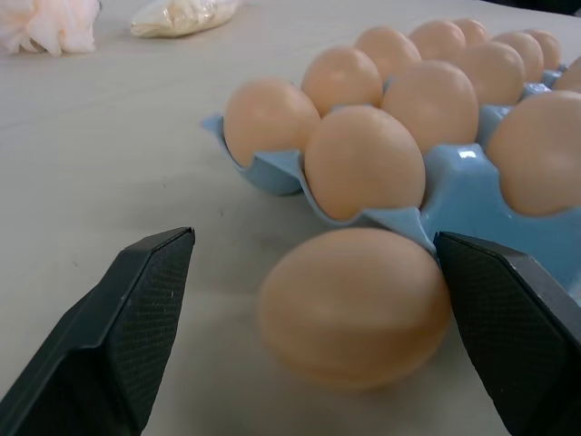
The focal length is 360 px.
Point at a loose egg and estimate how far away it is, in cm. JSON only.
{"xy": [354, 304], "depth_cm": 8.1}
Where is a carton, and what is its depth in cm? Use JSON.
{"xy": [458, 185], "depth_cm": 12.0}
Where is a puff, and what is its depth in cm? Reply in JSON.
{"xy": [50, 23], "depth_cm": 30.7}
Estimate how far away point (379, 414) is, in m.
0.092
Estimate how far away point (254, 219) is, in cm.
15.1
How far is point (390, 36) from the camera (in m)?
0.196
